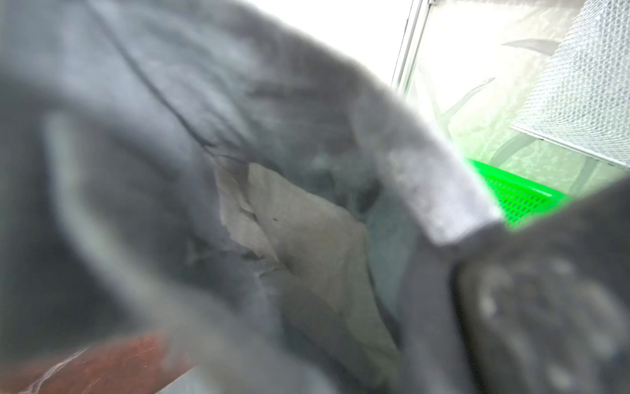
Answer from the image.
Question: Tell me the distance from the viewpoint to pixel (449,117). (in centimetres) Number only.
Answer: 49.0

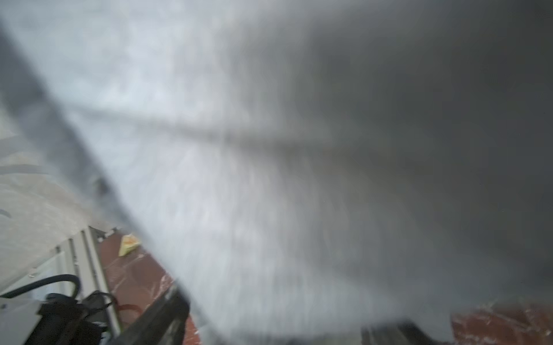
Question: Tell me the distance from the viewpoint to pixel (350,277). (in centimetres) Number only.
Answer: 6.8

